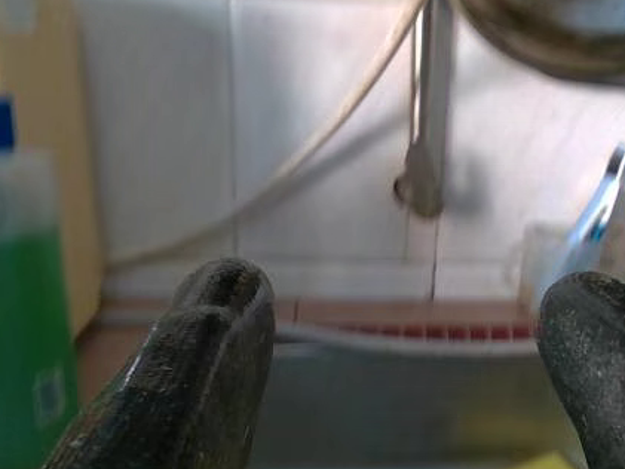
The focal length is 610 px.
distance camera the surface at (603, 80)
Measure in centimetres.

About 51.3cm.

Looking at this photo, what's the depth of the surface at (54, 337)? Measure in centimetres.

About 32.2cm.

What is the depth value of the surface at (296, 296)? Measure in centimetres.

About 57.7cm.

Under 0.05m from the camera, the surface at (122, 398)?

No.

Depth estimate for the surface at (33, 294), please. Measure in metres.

About 0.307m.

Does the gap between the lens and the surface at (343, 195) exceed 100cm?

No.

